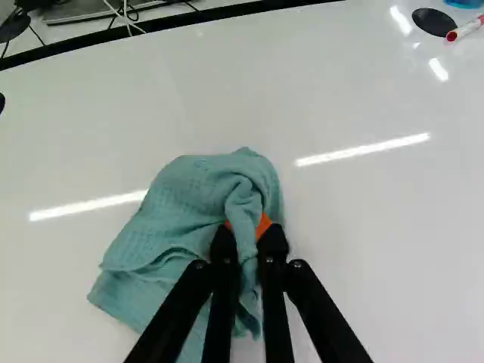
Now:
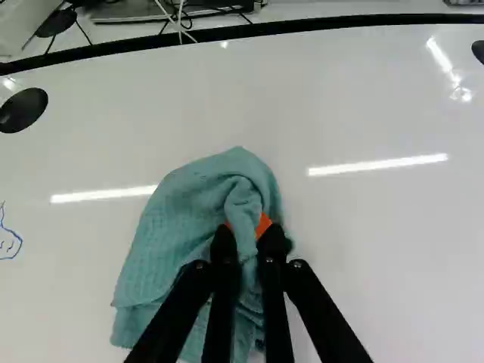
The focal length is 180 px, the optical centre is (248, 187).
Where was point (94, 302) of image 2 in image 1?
[53, 280]
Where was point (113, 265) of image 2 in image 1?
[70, 244]
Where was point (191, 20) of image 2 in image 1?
[138, 13]
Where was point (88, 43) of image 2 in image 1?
[42, 44]
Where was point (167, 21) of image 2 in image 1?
[115, 16]
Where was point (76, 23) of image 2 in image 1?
[29, 27]
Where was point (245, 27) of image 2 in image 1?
[191, 15]
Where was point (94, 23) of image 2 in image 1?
[47, 24]
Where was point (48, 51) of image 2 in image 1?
[3, 56]
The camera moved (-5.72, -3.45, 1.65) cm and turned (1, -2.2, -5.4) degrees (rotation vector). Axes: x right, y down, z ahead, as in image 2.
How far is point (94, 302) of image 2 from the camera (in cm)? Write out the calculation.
In image 1: (53, 280)
Lens distortion: too large to triangulate
Depth by eye ≈ 18.3 cm
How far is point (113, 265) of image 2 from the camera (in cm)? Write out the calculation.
In image 1: (70, 244)
Lens distortion: small
Without the rotation = (70, 244) rotated by (-1, 2.2, 5.4) degrees = (78, 229)
Shift in y = 229 − 265 = -36 px
Pixels from centre = 229 − 187 = 42 px
Depth = (focal length × move down − pixels from centre × move ahead) ÷ shift = (180 × (-3.45) − 42 × 1.65) ÷ (-36) = (-621 − 69.3) ÷ (-36) = -690.3 ÷ (-36) = 19.2 cm
